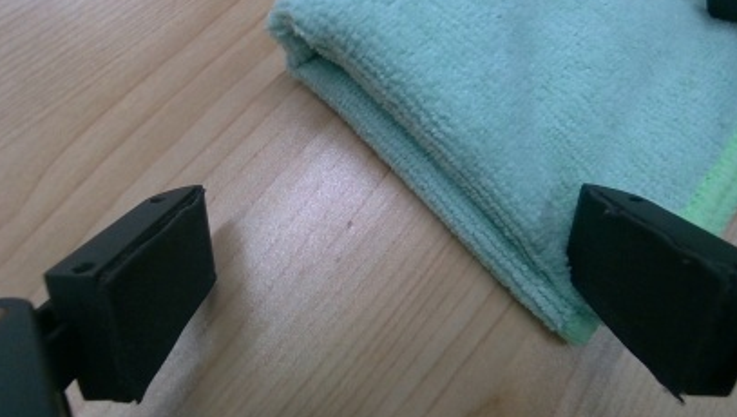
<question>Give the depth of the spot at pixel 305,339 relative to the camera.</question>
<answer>3.8 in from the camera.</answer>
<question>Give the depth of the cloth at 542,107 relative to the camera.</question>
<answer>3.7 in from the camera.</answer>
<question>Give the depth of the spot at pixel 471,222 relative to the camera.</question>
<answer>3.7 in from the camera.</answer>
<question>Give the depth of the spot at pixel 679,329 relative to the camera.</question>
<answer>2.5 in from the camera.</answer>
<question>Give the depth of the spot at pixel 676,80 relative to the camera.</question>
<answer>4.2 in from the camera.</answer>
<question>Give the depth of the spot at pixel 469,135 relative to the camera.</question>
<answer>3.4 in from the camera.</answer>
